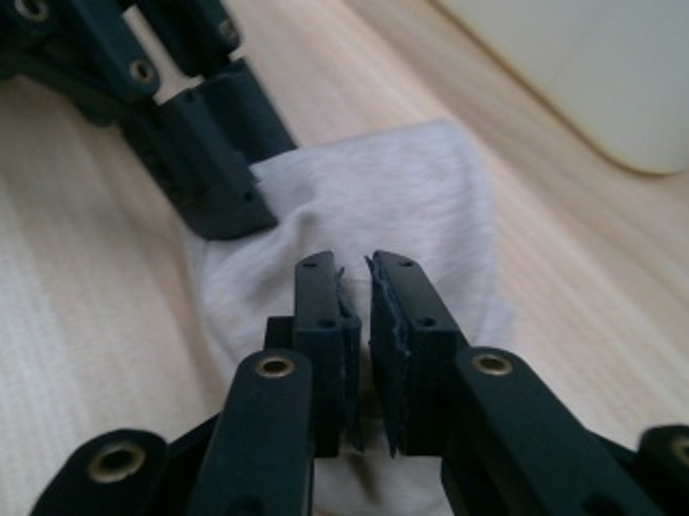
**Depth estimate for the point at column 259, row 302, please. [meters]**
0.100 m.

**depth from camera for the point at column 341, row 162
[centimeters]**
11.5 cm.

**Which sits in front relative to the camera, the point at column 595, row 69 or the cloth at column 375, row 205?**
The cloth at column 375, row 205.

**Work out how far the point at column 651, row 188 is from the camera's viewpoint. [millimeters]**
189 mm.

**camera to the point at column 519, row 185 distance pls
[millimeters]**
177 mm.

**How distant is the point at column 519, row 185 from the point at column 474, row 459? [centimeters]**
13.0 cm.

